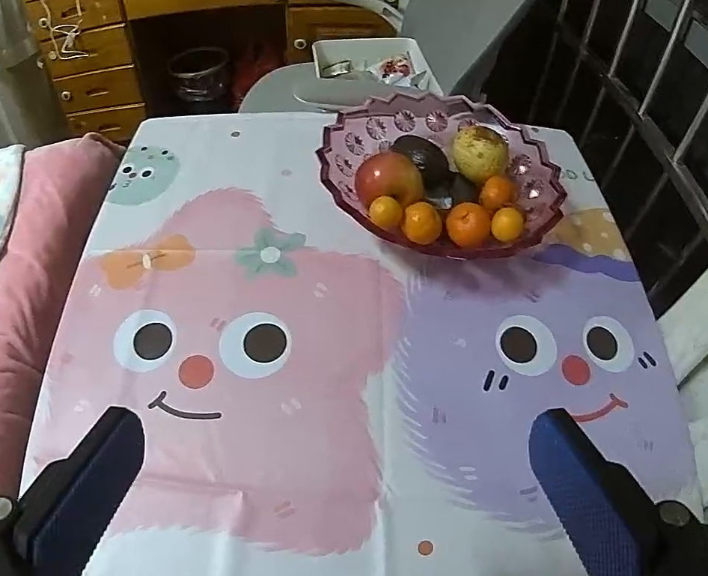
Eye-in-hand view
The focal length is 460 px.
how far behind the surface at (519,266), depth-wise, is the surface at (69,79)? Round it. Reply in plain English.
Behind the surface at (519,266), at a greater camera distance, sits the surface at (69,79), by 28 inches.

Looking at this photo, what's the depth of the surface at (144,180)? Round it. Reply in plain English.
Relative to the camera, the surface at (144,180) sits at a depth of 21 inches.

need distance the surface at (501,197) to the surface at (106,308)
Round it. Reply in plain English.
Taking depth into account, the surface at (501,197) and the surface at (106,308) are 17 inches apart.

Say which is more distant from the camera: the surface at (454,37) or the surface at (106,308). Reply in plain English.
In terms of distance to the camera, between the surface at (454,37) and the surface at (106,308) the larger belongs to the surface at (454,37).

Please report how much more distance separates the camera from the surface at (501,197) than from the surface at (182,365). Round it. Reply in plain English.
Measured from the camera, the surface at (501,197) sits behind the surface at (182,365) by 3 inches.

